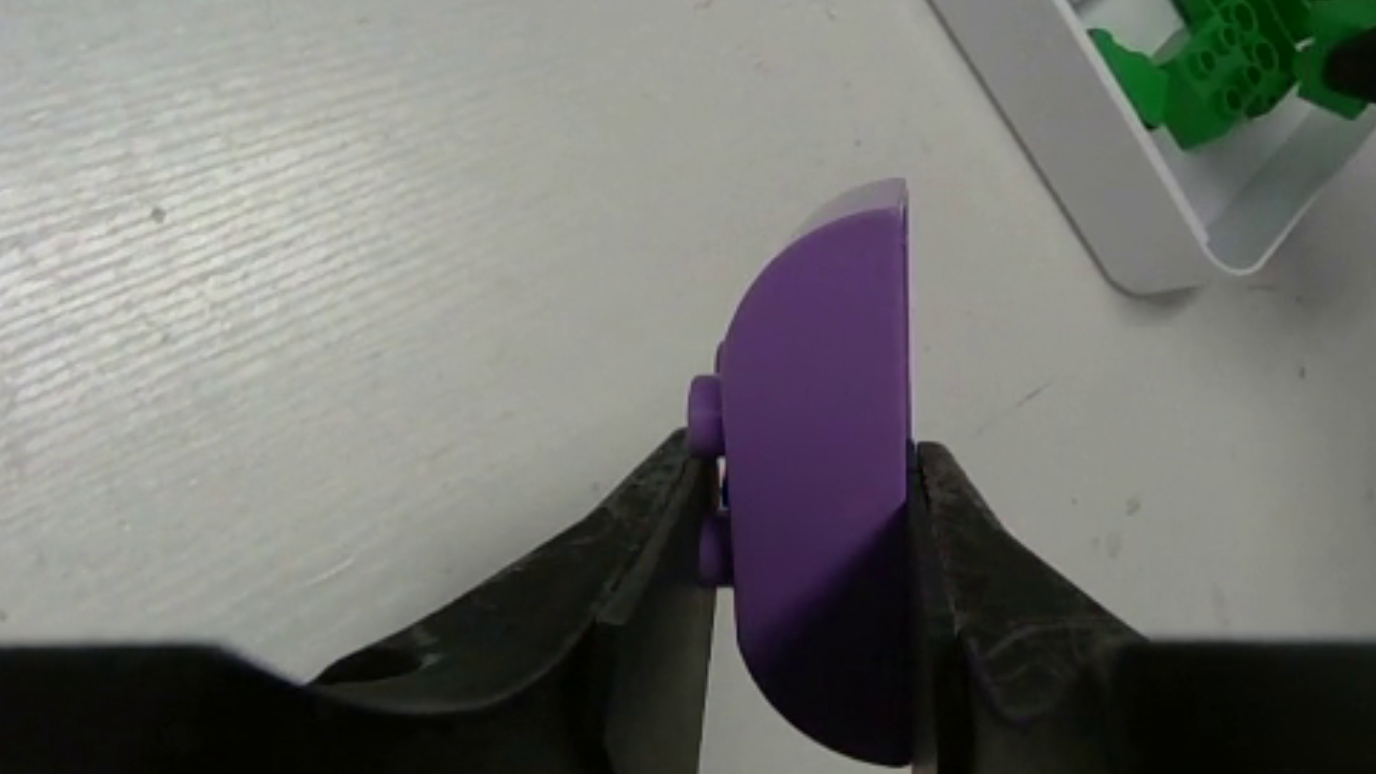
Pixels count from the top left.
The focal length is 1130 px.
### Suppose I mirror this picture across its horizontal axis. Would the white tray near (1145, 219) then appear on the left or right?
Right

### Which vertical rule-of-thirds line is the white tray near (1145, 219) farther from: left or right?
Left

